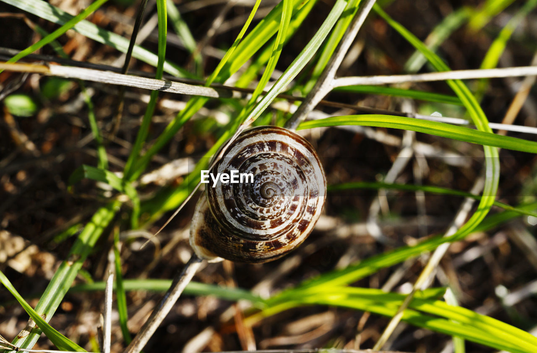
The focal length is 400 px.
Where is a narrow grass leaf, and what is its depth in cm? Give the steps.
Location: (188, 289)
Edge pixels: (74, 286), (264, 301)
Size in the image = sqrt((264 - 74)^2 + (301 - 286)^2) = 191 px
Physical size: about 3.6 cm
Depth = focal length * physical size / size in the image = 400 * 3.6 / 191 = 7.5 cm
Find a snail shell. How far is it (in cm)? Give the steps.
Location: (261, 200)
Edge pixels: (209, 260), (307, 141)
Size in the image = sqrt((307 - 209)^2 + (260 - 141)^2) = 154 px
Physical size: about 2.3 cm
Depth = focal length * physical size / size in the image = 400 * 2.3 / 154 = 6.0 cm
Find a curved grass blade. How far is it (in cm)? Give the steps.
Location: (487, 153)
Edge pixels: (383, 343), (447, 67)
Size in the image = sqrt((447 - 383)^2 + (343 - 67)^2) = 283 px
Physical size: about 4.6 cm
Depth = focal length * physical size / size in the image = 400 * 4.6 / 283 = 6.5 cm
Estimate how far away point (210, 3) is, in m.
0.09
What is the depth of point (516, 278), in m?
0.10
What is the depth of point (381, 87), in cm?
6.7
